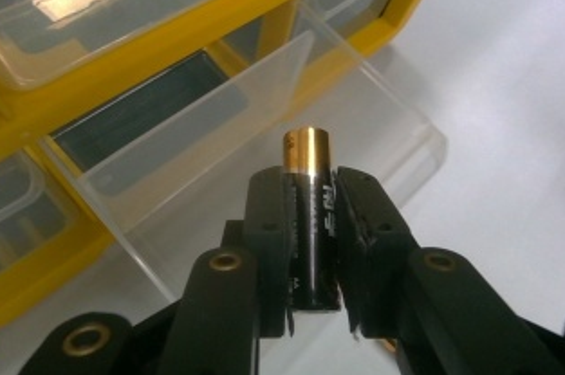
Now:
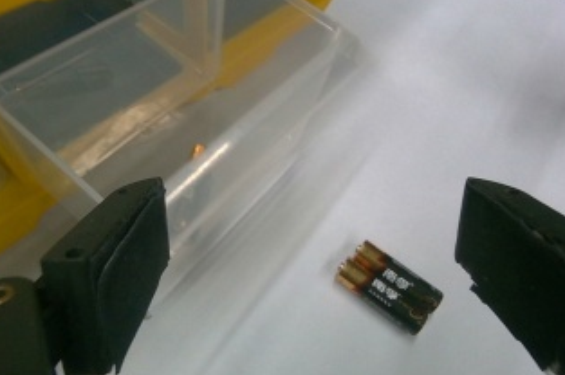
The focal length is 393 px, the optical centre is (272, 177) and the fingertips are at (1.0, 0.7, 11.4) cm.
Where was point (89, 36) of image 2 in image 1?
[177, 119]
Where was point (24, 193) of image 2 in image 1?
[93, 231]
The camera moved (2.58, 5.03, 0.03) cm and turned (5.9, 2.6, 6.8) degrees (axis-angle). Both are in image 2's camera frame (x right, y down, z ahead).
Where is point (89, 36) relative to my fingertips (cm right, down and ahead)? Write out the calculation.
Same point in image 1: (177, 119)
Lens distortion: small
Corrected for the turn = (177, 119) rotated by (-5.9, -2.6, -6.8) degrees = (155, 172)
Shift in y = 172 − 36 = 136 px
Pixels from centre = 172 − 177 = -5 px
Depth = (focal length × move down − pixels from centre × move ahead) / shift = (393 × 5.03 − (-5) × 0.03) / 136 = (1976.79 − (-0.15)) / 136 = 1976.94 / 136 = 14.5 cm
Right of the camera = (x − centre x) × depth / focal length = (89 − 272) × 14.5 / 393 = -6.8 cm
Down from the camera = (y − centre y) × depth / focal length = (36 − 177) × 14.5 / 393 = -5.2 cm
From the fingertips = (right, down, depth) − fingertips = (-6.8, -5.2, 14.5) − (1.0, 0.7, 11.4) = (-7.8, -5.9, 3.1) cm
If I closed now, would that point be between the fingertips? no
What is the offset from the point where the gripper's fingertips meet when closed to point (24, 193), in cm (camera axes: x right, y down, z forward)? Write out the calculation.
Same point in image 1: (93, 231)
Lens distortion: small
Corrected for the turn = (93, 231) rotated by (-5.9, -2.6, -6.8) degrees = (77, 298)
Shift in y = 298 − 193 = 105 px
Pixels from centre = 298 − 177 = 121 px
Depth = (focal length × move down − pixels from centre × move ahead) / shift = (393 × 5.03 − 121 × 0.03) / 105 = (1976.79 − 3.63) / 105 = 1973.16 / 105 = 18.8 cm
Right of the camera ≈ -12.0 cm
Down from the camera ≈ 0.8 cm
From the fingertips = (right, down, depth) − fingertips = (-12.0, 0.8, 18.8) − (1.0, 0.7, 11.4) = (-13.0, 0.1, 7.4) cm
If I closed now, would that point be between the fingertips? no
